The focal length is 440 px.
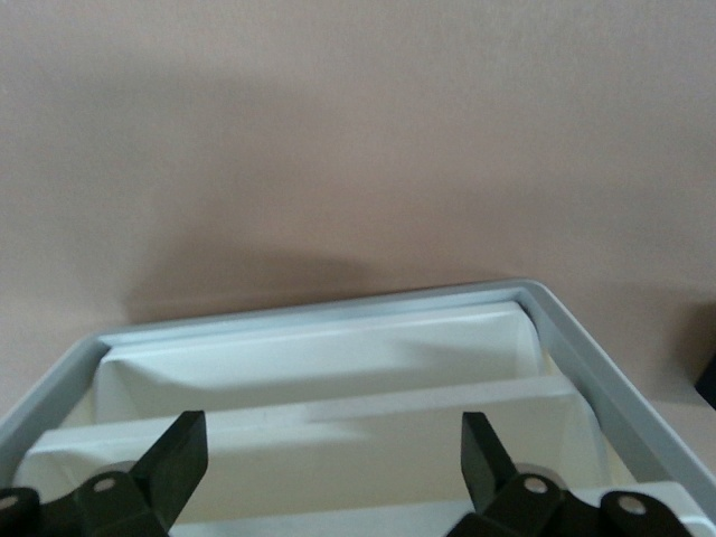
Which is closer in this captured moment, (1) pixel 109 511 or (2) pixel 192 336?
(1) pixel 109 511

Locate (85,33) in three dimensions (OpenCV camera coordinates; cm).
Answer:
(-13.4, -11.6, 20.8)

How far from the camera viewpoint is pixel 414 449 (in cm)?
19.7

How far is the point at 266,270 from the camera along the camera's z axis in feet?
0.864

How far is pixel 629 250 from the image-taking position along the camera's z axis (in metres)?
0.254

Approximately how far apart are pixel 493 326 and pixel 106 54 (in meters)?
0.249

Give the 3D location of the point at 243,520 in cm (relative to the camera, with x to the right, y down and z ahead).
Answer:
(-4.2, 8.8, 15.3)

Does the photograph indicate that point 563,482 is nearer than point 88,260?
Yes

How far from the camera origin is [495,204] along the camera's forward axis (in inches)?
9.57

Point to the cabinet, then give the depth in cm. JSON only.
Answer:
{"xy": [336, 379], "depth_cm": 27.2}

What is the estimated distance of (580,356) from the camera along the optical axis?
196 mm

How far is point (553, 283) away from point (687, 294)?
0.280 ft

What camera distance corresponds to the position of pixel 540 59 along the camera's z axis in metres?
0.211

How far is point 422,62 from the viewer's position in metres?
0.212

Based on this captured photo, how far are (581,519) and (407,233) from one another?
0.567 feet

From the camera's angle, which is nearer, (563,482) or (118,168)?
(563,482)

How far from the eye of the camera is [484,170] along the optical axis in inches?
9.24

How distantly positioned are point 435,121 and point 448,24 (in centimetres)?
4.4
